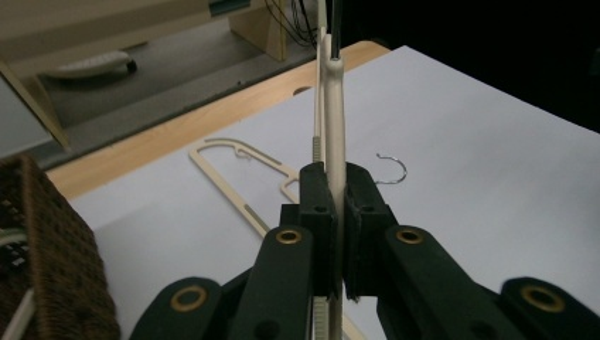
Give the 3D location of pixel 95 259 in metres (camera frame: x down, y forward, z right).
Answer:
(0.088, 0.300, -0.202)

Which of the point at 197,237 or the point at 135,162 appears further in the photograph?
the point at 135,162

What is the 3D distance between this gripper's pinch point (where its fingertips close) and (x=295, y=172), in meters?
0.287

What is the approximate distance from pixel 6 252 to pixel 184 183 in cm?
17.7

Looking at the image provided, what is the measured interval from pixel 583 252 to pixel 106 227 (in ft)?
1.712

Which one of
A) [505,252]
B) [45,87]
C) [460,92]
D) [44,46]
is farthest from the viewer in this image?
[45,87]

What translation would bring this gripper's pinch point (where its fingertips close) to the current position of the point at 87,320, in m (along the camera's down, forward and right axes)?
(0.098, 0.100, -0.159)

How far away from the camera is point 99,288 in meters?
0.269

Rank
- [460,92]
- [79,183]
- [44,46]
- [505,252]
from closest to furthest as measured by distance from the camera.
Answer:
[505,252] → [79,183] → [460,92] → [44,46]

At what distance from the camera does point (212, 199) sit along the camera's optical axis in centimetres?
37.4

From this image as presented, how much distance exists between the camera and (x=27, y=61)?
1.083 meters

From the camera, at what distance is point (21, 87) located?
1103 millimetres

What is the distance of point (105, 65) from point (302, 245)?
191.0 centimetres

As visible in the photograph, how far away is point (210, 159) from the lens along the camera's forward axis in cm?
41.8

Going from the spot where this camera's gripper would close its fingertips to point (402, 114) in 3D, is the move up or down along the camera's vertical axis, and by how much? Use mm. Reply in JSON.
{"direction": "up", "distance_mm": 96}

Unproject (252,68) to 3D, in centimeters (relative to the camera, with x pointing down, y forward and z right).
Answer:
(-56.8, 171.9, -26.8)

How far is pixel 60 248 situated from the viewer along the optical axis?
0.233 meters

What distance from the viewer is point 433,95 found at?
1.693ft

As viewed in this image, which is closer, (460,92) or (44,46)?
(460,92)

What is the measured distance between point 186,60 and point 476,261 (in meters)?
1.853

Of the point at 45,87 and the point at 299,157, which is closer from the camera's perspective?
the point at 299,157

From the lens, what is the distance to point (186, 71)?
170.2 cm

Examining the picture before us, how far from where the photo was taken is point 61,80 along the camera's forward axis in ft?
5.410

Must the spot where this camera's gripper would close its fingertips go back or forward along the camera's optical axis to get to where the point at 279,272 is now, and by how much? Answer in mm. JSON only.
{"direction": "back", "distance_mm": 54}

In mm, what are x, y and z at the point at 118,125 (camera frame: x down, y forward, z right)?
(-205, 1396, -833)

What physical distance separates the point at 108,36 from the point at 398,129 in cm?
124.7

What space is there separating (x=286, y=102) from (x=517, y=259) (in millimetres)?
371
